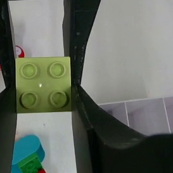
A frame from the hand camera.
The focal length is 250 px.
What's the lime four-stud brick at 44,85's width in cm? Return JSON. -> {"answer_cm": 3.1}
Of the two, the lime four-stud brick at 44,85 and the tray at 154,116, which is closest to the camera? Return JSON. -> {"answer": "lime four-stud brick"}
Estimate the true distance between the tray at 154,116 and the lime four-stud brick at 44,85. Report lengths in cm. Return JSON. -> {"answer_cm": 29.8}
